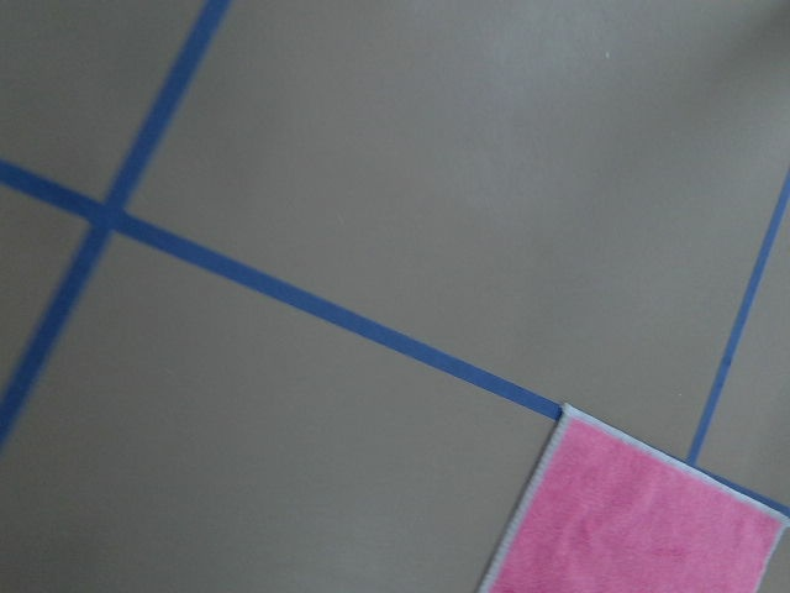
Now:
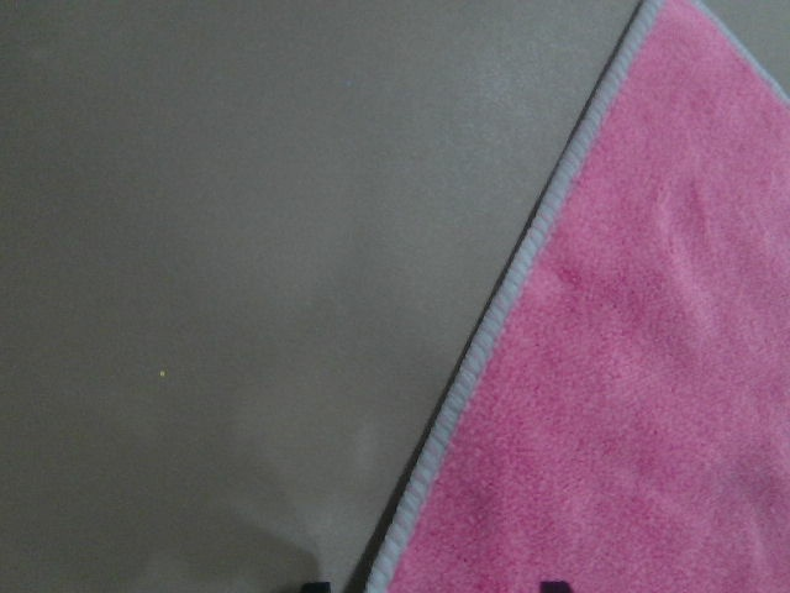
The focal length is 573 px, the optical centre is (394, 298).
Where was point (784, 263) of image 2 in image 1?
[643, 550]
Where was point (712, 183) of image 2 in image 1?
[595, 518]
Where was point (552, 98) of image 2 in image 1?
[497, 501]
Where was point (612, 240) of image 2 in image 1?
[531, 569]
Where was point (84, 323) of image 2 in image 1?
out of view
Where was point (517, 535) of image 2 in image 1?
out of view
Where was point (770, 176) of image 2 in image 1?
[634, 504]
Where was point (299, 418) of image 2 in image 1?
out of view
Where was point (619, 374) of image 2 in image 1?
out of view
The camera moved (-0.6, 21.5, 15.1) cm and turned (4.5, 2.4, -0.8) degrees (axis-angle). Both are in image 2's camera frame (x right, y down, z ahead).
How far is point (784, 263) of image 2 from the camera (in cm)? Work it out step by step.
In image 1: (643, 550)
Lens distortion: small
Without the rotation = (643, 550) rotated by (-4.5, -2.4, 0.8) degrees = (620, 604)
Shift in y = 604 − 263 = 341 px
Pixels from centre = 604 − 298 = 306 px
Depth = (focal length × move down − pixels from centre × move ahead) ÷ shift = (573 × 21.5 − 306 × 15.1) ÷ 341 = (12319.5 − 4620.6) ÷ 341 = 7698.9 ÷ 341 = 22.6 cm
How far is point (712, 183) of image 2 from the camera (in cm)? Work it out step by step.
In image 1: (595, 518)
Lens distortion: small
Without the rotation = (595, 518) rotated by (-4.5, -2.4, 0.8) degrees = (571, 571)
Shift in y = 571 − 183 = 388 px
Pixels from centre = 571 − 298 = 273 px
Depth = (focal length × move down − pixels from centre × move ahead) ÷ shift = (573 × 21.5 − 273 × 15.1) ÷ 388 = (12319.5 − 4122.3) ÷ 388 = 8197.2 ÷ 388 = 21.1 cm
